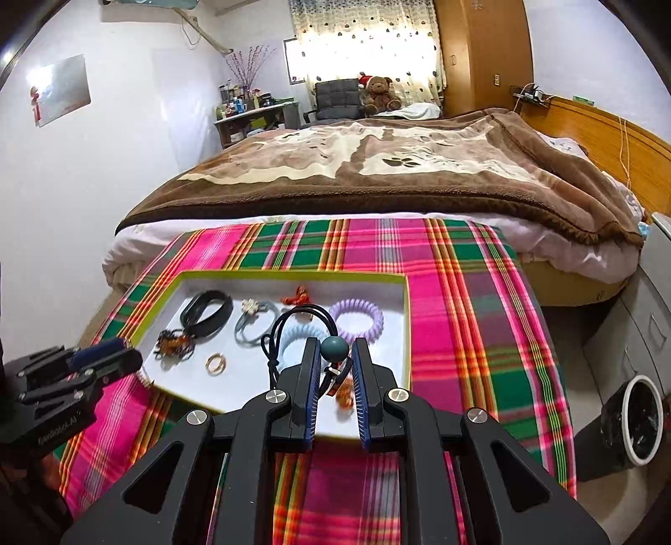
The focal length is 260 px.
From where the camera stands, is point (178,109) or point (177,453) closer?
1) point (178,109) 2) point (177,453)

2

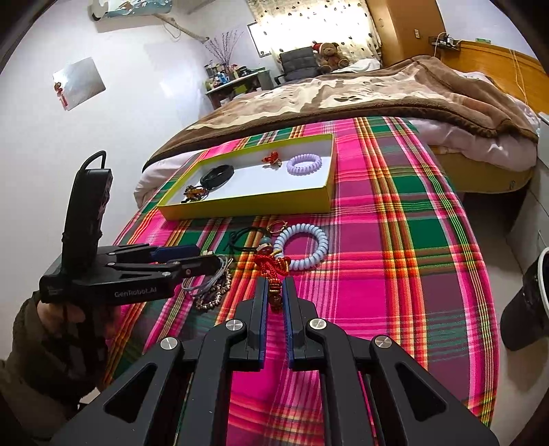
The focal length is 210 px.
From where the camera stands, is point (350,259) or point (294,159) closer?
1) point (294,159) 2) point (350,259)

2

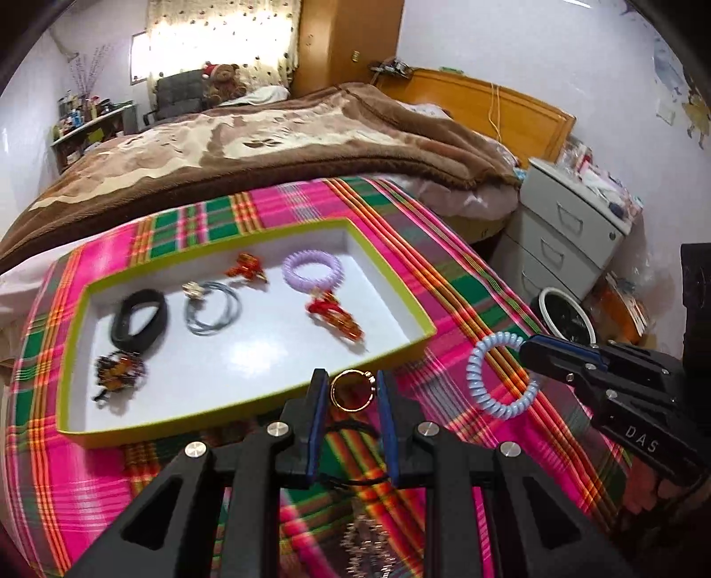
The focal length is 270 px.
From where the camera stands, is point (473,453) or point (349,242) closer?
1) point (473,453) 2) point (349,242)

1

